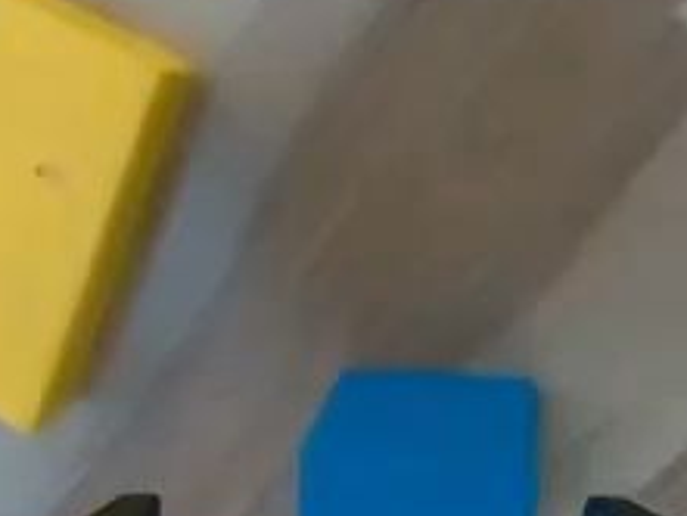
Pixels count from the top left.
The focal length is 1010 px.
In this image, the depth of the surface at (676, 424) is roughly 0.148 m.
In this image, the depth of the surface at (421, 150) is roughly 0.147 m.
In this image, the depth of the surface at (635, 371) is roughly 0.147 m.
